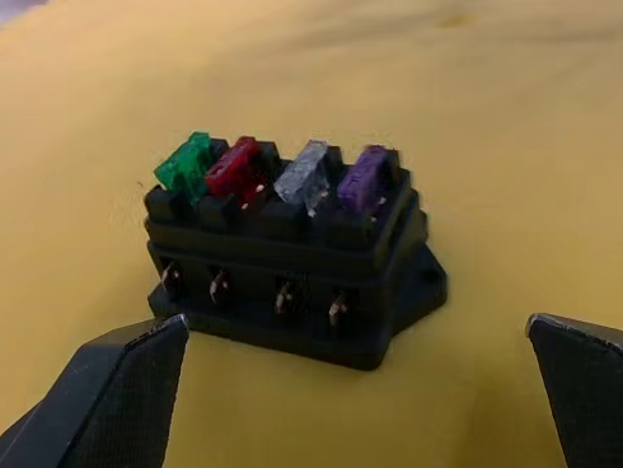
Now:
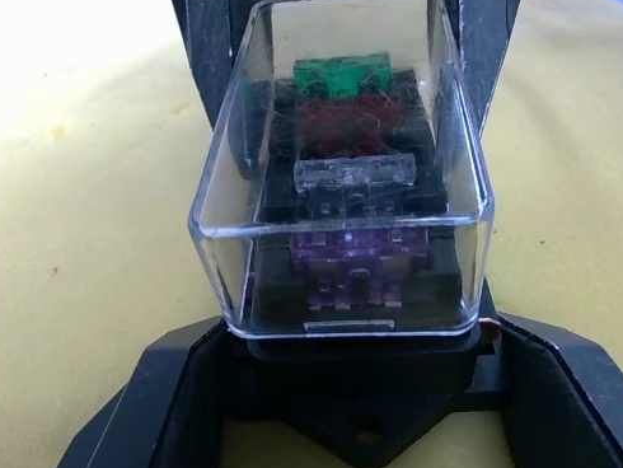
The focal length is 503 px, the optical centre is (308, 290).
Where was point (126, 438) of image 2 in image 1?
on the gripper
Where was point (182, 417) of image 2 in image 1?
on the gripper
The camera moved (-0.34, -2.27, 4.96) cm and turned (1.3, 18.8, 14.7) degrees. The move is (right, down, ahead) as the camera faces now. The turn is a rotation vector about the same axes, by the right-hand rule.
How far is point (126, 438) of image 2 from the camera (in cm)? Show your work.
Same point in image 1: it moves with the camera, so can't triangulate
Depth by eye ~ 6.1 cm
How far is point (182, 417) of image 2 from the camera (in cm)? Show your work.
Same point in image 1: it moves with the camera, so can't triangulate
Depth by eye ~ 6.6 cm
